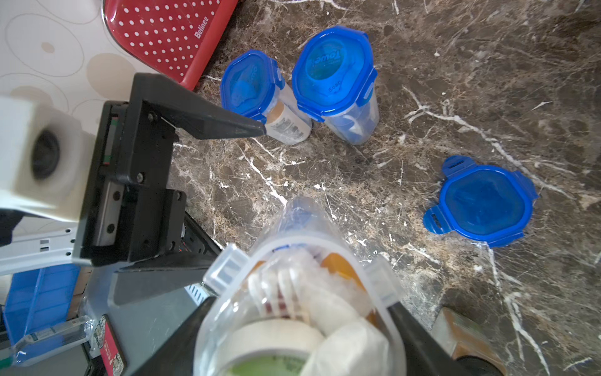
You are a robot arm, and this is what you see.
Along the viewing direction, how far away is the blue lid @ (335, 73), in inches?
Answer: 8.3 in
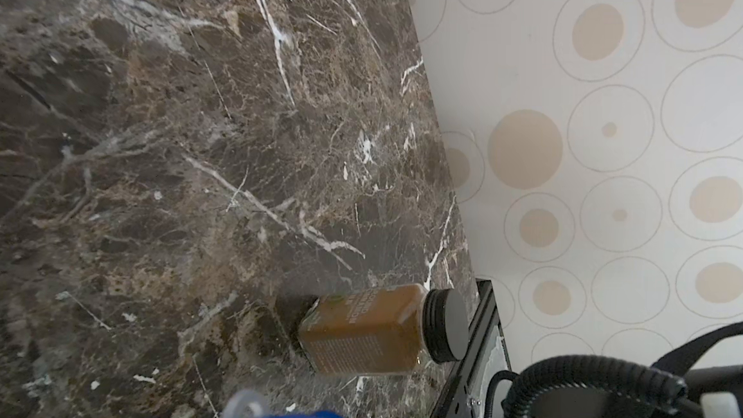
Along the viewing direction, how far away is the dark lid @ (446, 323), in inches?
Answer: 9.9 in
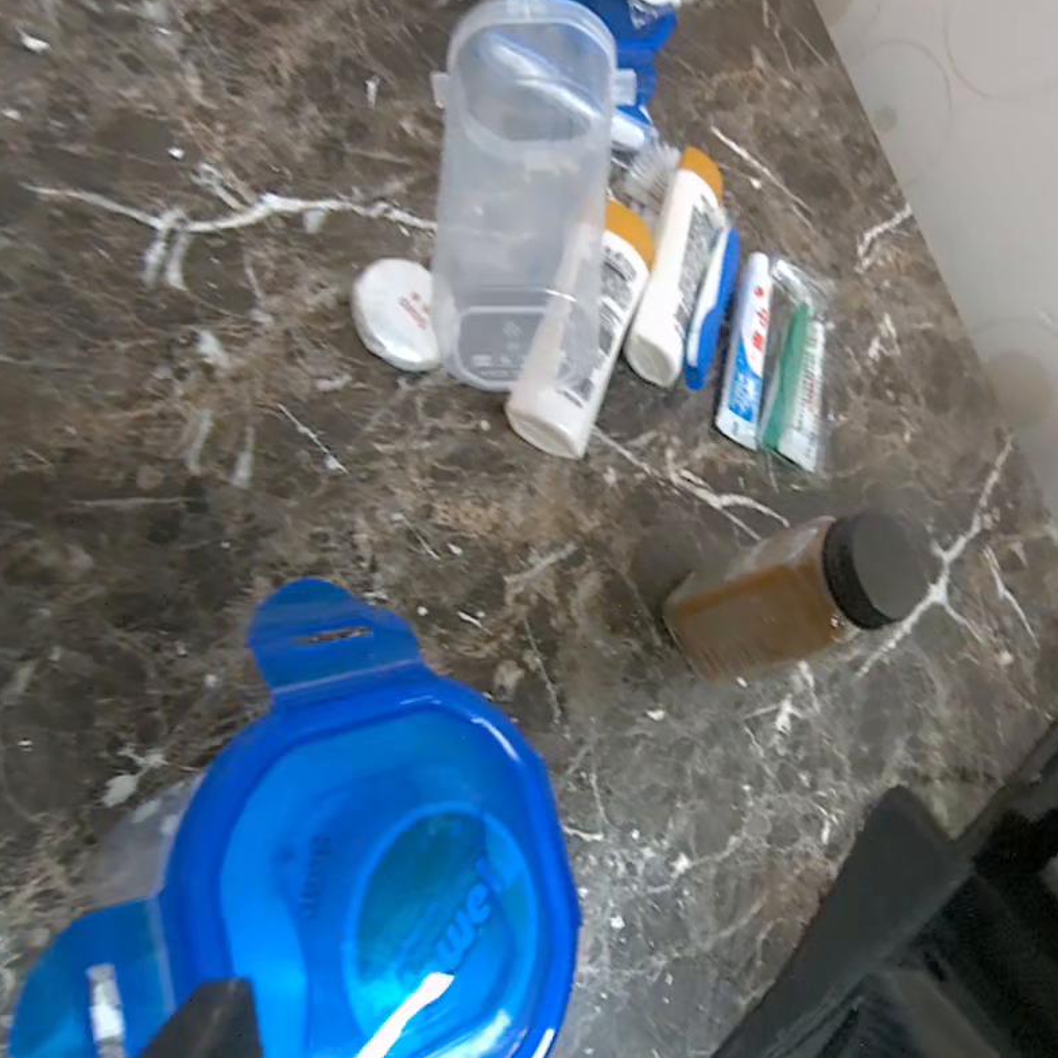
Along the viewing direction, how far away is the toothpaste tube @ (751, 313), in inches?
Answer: 19.4 in
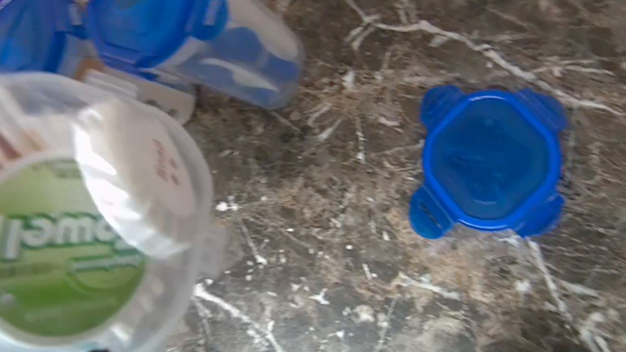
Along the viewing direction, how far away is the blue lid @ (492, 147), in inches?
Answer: 11.6 in
